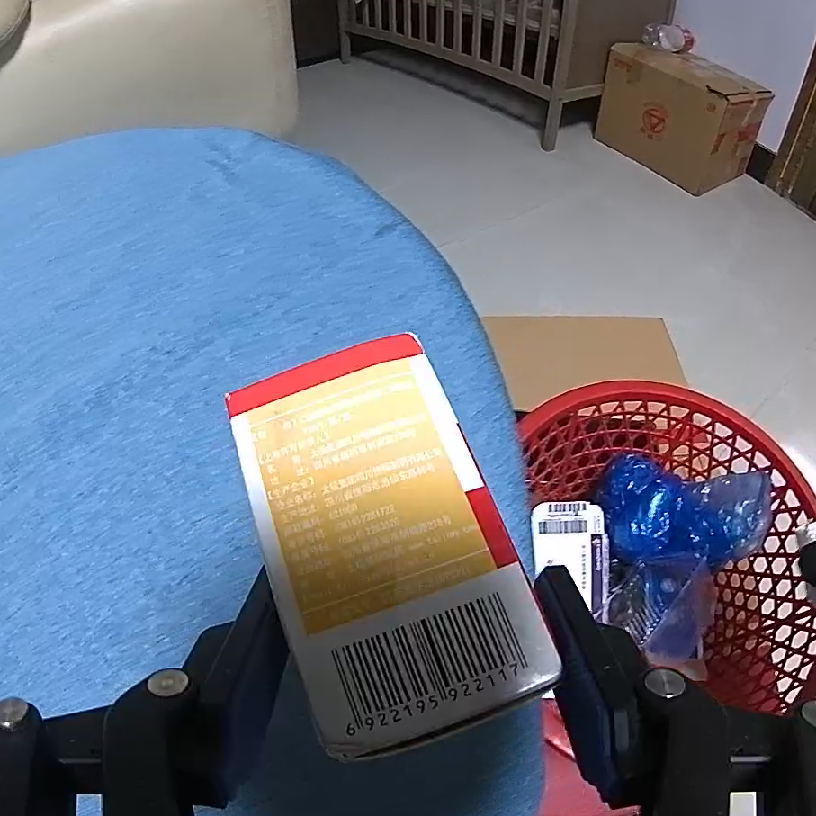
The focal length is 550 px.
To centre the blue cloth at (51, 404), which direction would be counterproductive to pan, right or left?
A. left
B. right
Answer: B
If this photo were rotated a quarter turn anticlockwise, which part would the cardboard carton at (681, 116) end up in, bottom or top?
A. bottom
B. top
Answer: B
